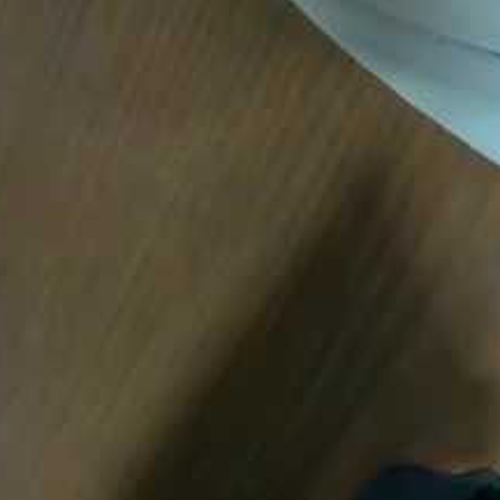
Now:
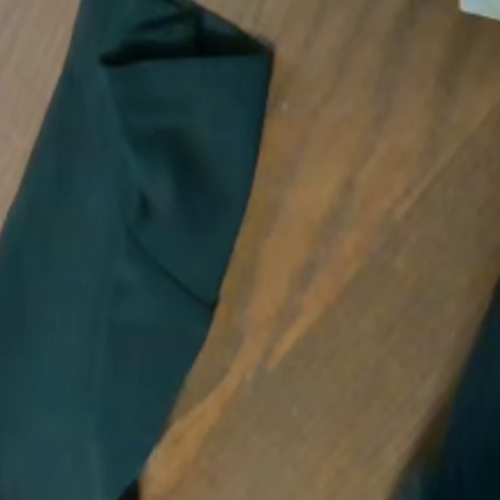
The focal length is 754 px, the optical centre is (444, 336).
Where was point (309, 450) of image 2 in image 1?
out of view
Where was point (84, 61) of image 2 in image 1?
out of view
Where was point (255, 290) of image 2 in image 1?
out of view
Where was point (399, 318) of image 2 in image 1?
[2, 181]
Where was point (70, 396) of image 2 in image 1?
out of view
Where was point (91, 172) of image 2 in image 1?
out of view
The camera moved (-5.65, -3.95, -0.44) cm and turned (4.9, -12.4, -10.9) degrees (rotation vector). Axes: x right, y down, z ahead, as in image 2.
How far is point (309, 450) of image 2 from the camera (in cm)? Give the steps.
In image 1: out of view, so can't triangulate
Estimated depth: about 27.5 cm
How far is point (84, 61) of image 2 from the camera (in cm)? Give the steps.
In image 1: out of view, so can't triangulate
Estimated depth: about 28.9 cm
